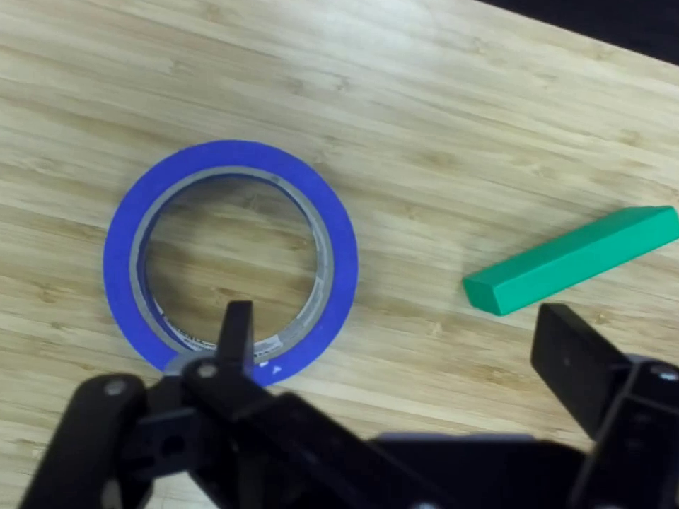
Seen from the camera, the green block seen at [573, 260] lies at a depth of 0.230 meters.
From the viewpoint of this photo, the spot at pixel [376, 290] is 0.242 meters away.
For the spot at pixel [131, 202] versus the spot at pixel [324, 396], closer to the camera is the spot at pixel [131, 202].
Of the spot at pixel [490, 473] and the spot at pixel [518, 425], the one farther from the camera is the spot at pixel [518, 425].
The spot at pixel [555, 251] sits 0.238 meters from the camera.
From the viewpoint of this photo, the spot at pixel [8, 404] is 0.212 meters away.
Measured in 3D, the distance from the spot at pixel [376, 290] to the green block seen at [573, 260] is 0.085 meters.
